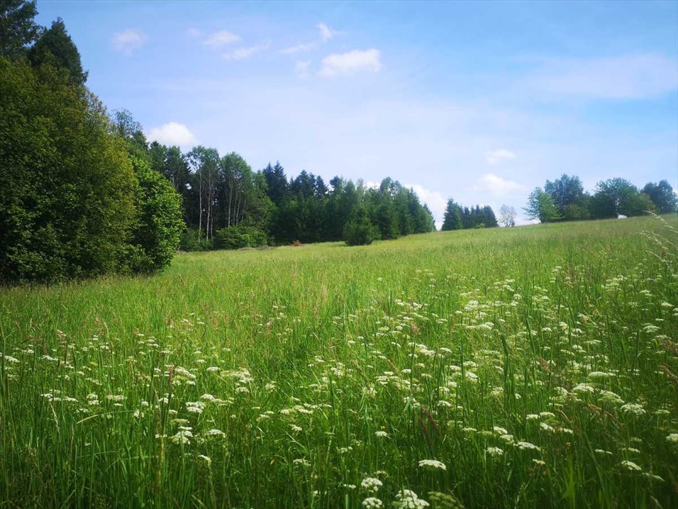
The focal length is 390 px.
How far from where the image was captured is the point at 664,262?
6.04 meters

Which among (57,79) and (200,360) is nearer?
(200,360)

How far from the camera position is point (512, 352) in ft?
11.6

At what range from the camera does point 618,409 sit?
2.32 m

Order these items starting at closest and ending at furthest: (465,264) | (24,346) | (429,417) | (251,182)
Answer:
(429,417) → (24,346) → (465,264) → (251,182)

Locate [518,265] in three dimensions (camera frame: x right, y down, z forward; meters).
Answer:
(4.29, 0.26, 9.23)

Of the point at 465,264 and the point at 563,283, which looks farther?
the point at 465,264

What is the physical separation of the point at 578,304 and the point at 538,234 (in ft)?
64.8

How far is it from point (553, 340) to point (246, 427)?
114 inches

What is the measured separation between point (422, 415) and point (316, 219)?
61.5 meters

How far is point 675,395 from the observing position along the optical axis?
2395mm

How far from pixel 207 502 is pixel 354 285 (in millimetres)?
6430

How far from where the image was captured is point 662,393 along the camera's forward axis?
2480 millimetres

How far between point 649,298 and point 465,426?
4.10 m

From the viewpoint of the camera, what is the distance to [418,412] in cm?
248

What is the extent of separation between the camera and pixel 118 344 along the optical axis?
4727mm

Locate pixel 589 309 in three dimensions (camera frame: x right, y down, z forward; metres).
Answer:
(3.07, 0.68, 4.71)

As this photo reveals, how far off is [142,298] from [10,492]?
697cm

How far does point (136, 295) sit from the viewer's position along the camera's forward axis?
890 centimetres

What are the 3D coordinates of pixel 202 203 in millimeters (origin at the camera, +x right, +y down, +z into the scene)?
(-22303, -8303, 63125)

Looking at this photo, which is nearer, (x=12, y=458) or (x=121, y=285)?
(x=12, y=458)

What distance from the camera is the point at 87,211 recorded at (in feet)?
42.8

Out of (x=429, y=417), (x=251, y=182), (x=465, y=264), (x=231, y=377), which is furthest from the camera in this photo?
(x=251, y=182)
